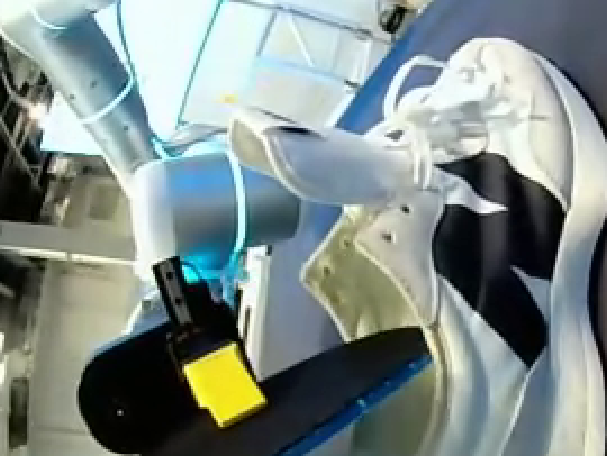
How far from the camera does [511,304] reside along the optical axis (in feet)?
0.559

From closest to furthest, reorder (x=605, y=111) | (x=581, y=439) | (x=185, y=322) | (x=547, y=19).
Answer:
(x=581, y=439) → (x=605, y=111) → (x=185, y=322) → (x=547, y=19)

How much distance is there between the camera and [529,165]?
198mm

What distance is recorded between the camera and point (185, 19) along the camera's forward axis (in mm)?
2093

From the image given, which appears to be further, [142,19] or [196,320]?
[142,19]

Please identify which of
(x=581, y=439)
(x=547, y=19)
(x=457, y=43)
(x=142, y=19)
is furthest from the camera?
(x=142, y=19)

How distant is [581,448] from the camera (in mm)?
152

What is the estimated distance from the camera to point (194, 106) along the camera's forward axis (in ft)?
13.290

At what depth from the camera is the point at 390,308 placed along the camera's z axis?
0.718ft

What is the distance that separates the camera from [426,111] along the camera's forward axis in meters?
0.216

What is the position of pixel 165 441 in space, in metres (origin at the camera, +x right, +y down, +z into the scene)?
(-0.065, 0.086, 0.188)

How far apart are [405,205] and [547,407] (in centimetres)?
10.0

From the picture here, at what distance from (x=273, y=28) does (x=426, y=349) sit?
3.642m

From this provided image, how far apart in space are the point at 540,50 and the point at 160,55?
2157 millimetres

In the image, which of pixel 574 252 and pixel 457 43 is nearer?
pixel 574 252

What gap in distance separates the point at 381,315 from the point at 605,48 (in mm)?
199

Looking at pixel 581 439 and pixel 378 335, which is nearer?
pixel 581 439

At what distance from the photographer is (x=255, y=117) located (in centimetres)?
19.6

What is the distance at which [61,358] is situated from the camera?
6.532 m

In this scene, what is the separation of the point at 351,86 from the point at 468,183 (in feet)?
10.939

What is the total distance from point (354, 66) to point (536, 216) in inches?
143.33

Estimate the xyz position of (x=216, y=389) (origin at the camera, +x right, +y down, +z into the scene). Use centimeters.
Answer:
(-3.9, 6.5, 19.2)

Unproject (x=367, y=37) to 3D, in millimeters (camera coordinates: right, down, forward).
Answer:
(356, -1371, 3195)
